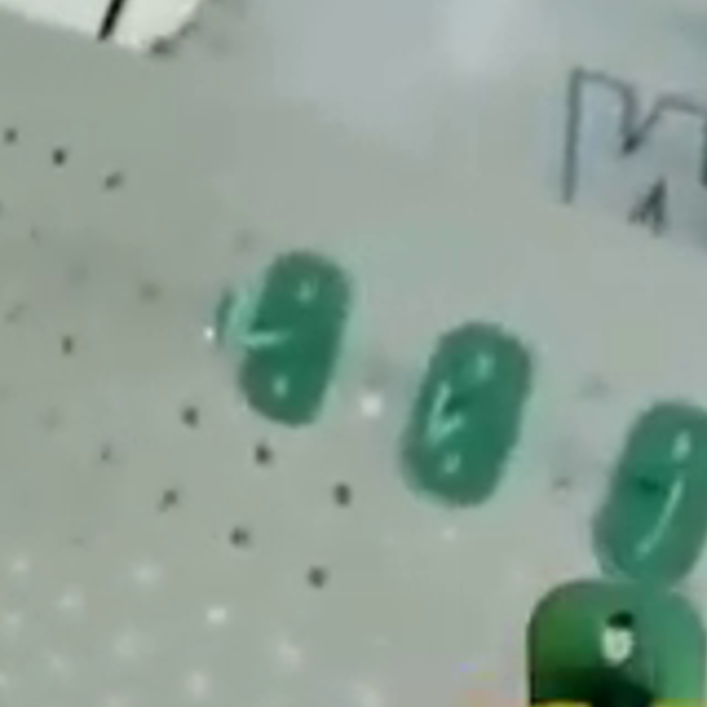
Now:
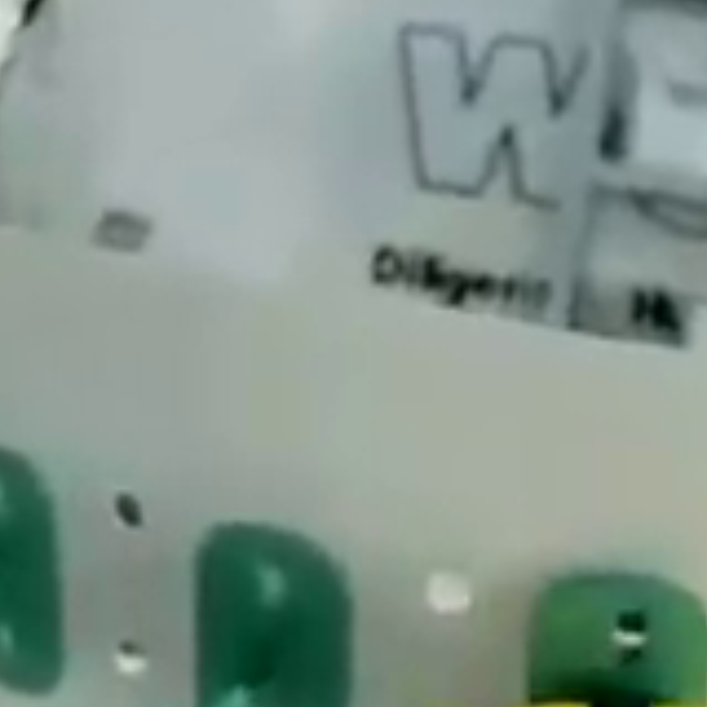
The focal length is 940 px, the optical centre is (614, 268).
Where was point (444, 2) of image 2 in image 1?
[619, 55]
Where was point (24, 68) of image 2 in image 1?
[205, 31]
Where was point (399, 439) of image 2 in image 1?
out of view
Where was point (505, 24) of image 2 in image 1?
[676, 88]
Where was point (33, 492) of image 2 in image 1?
[522, 355]
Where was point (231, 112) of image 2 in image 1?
[400, 116]
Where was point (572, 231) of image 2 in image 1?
hidden
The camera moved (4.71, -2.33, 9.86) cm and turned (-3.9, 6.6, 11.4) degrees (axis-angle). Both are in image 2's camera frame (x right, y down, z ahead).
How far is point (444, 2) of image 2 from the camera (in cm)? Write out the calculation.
Same point in image 1: (619, 55)
Lens distortion: too large to triangulate
Depth ≈ 252.4 cm
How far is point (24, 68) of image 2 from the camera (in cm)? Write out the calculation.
Same point in image 1: (205, 31)
Lens distortion: too large to triangulate
Depth ≈ 220.4 cm
